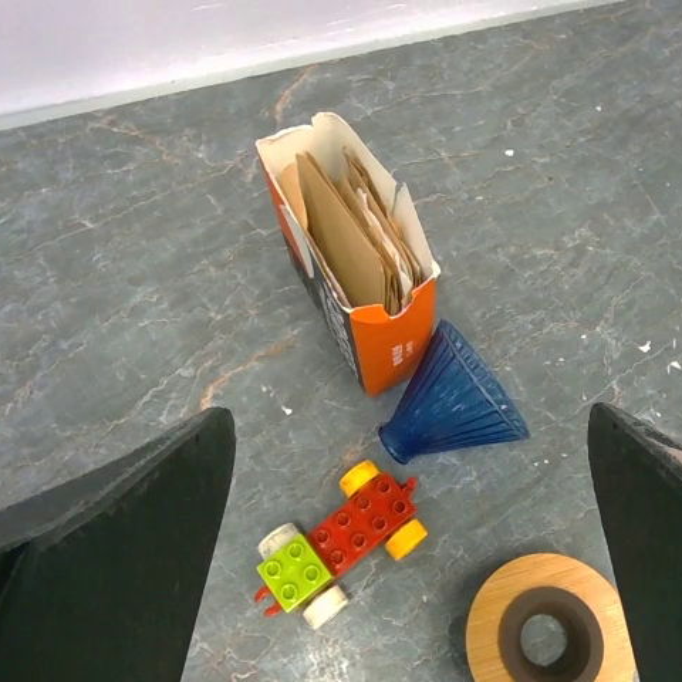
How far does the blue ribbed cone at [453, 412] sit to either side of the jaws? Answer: right: 0.026 meters
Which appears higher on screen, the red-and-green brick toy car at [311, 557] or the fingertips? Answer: the fingertips
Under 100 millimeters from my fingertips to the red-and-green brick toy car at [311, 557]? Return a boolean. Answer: false
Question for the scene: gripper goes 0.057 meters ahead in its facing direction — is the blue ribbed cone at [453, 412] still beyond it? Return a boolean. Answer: true
